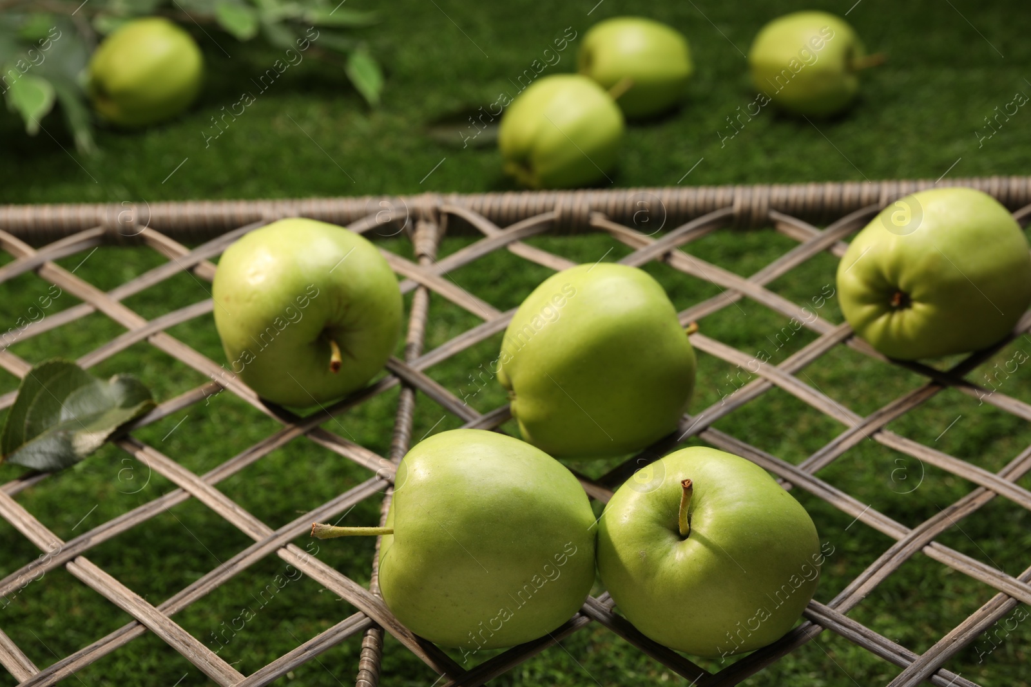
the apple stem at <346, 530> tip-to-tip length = 27 millimetres
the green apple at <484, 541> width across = 71 millimetres
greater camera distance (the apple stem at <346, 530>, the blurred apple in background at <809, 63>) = The blurred apple in background
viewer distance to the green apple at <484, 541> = 386 millimetres
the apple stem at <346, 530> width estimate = 3 millimetres
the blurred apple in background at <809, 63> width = 66 millimetres
